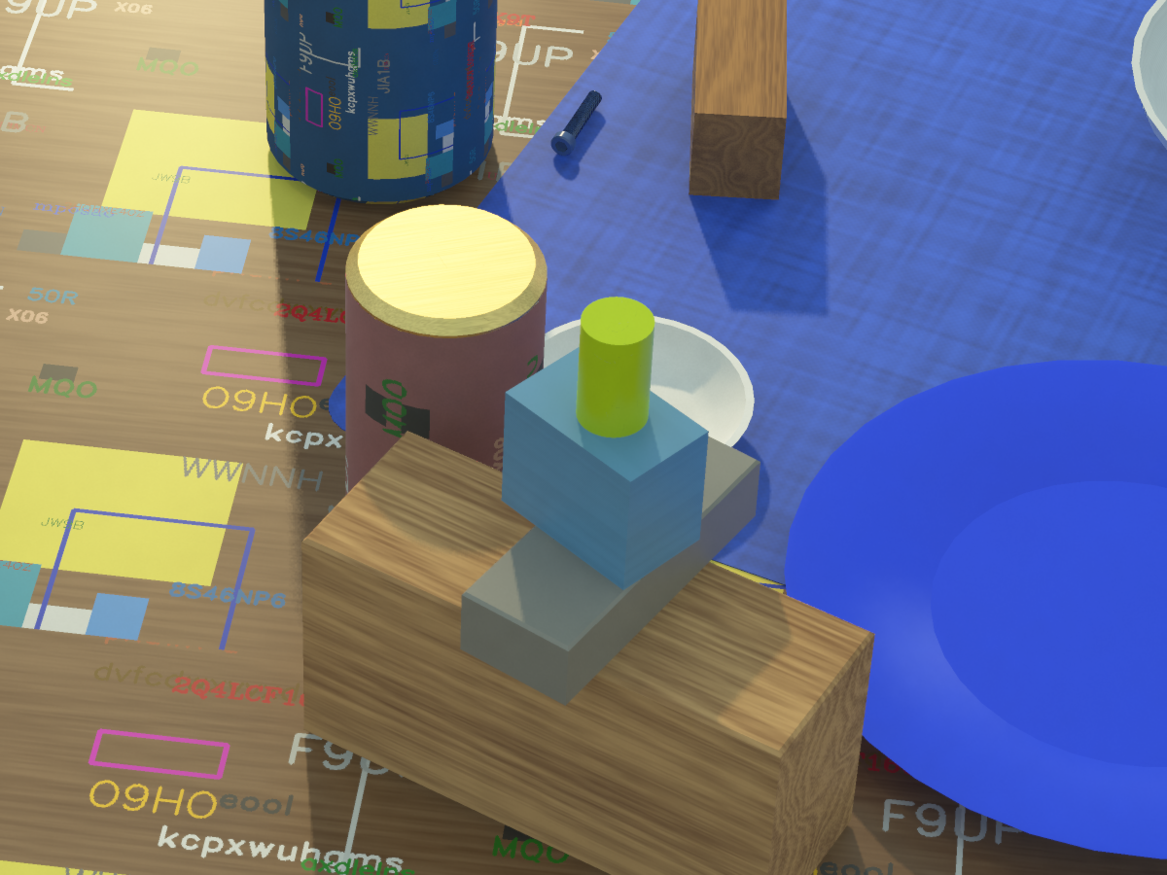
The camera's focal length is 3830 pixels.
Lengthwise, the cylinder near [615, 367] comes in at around 4 cm.
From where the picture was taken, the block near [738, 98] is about 145 cm away.
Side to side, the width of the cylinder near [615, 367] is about 2 cm.
